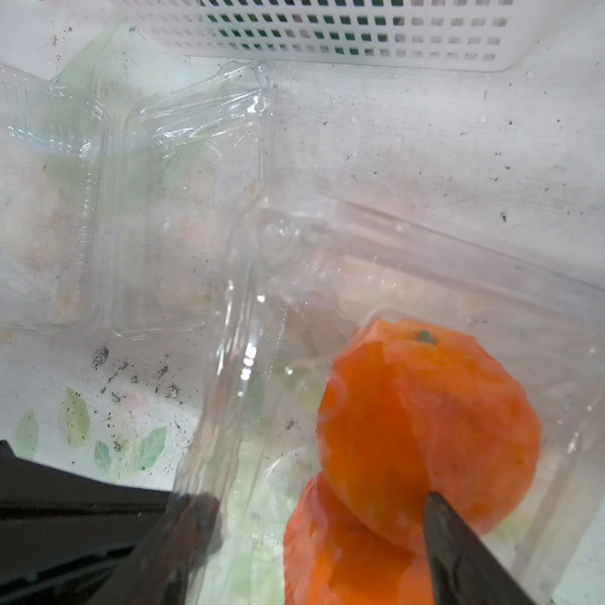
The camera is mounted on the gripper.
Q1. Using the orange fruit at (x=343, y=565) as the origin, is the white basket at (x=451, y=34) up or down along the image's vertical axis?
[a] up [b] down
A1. [a]

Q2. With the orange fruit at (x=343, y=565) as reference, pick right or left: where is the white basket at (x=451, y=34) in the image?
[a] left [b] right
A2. [b]

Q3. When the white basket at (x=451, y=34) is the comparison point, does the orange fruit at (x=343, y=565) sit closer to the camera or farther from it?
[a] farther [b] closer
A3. [b]

